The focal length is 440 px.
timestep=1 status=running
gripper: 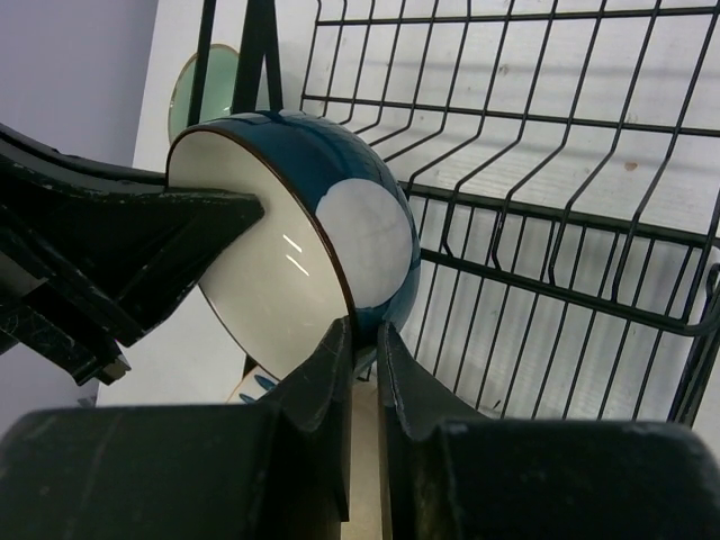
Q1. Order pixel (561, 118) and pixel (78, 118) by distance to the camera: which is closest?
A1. pixel (561, 118)

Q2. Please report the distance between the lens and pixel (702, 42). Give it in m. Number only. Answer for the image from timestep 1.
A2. 0.242

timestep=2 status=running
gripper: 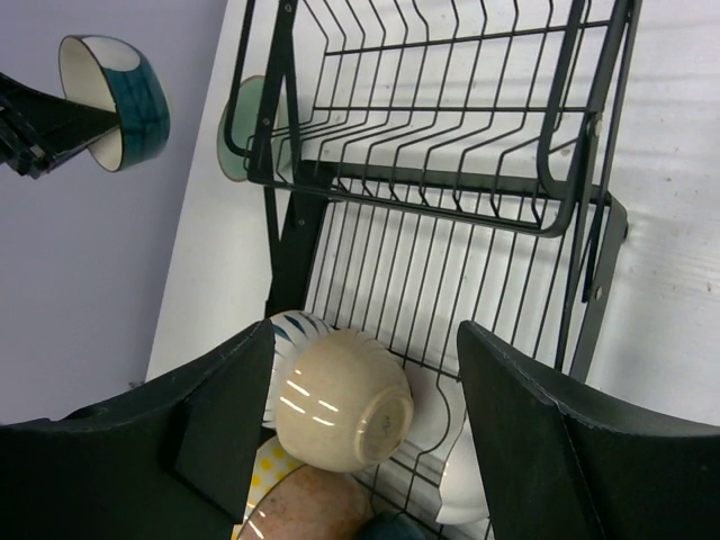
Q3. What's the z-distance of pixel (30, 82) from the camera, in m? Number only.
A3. 0.547

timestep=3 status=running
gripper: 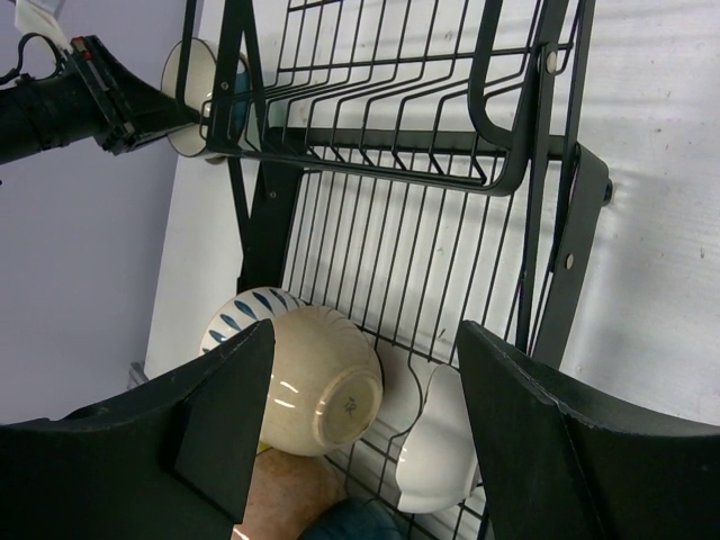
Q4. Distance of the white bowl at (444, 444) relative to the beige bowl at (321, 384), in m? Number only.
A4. 0.089

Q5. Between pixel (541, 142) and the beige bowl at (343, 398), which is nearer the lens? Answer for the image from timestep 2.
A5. pixel (541, 142)

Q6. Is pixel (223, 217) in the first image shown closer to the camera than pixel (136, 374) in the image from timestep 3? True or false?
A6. True

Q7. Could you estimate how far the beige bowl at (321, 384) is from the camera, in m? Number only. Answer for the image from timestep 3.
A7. 0.295

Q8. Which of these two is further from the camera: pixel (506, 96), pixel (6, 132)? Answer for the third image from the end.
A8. pixel (506, 96)

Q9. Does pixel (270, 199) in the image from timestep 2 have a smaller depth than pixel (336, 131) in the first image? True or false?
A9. False

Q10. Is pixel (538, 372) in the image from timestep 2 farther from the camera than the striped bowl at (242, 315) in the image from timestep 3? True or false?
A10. False

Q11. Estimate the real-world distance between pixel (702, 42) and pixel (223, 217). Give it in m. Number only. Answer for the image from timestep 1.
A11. 0.273

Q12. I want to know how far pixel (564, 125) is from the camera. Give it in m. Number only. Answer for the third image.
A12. 0.283

